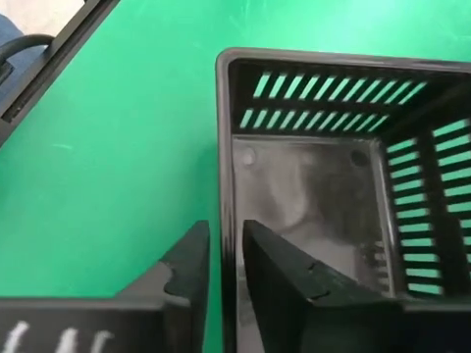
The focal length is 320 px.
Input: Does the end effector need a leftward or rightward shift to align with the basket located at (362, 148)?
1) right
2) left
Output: 1)
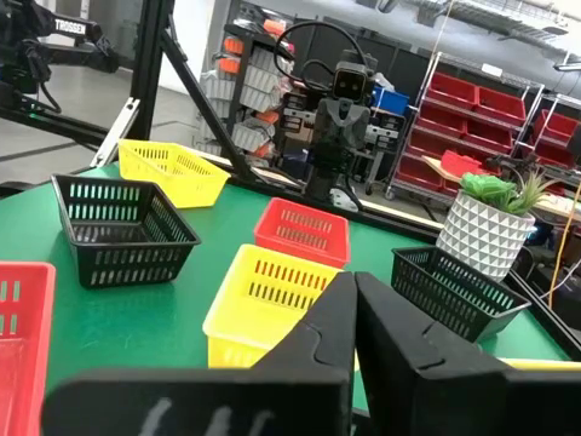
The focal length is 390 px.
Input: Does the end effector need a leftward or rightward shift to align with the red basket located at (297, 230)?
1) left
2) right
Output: 1)
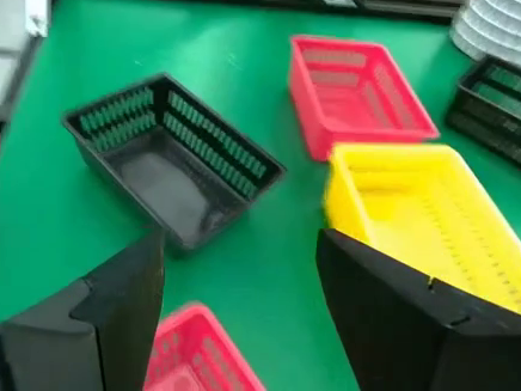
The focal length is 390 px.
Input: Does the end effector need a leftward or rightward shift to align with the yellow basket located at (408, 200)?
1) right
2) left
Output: 1)
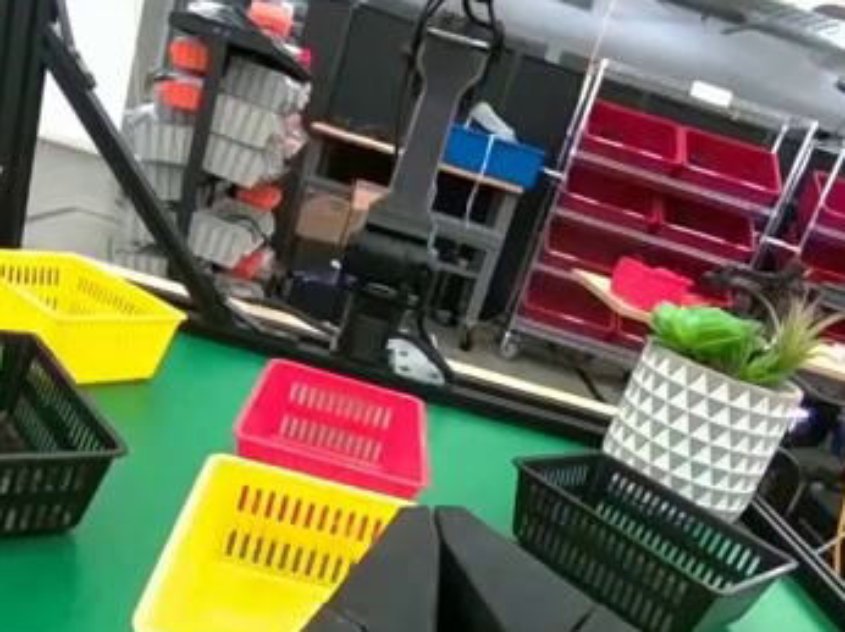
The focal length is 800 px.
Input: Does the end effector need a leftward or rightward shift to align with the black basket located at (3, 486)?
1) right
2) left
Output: 2)
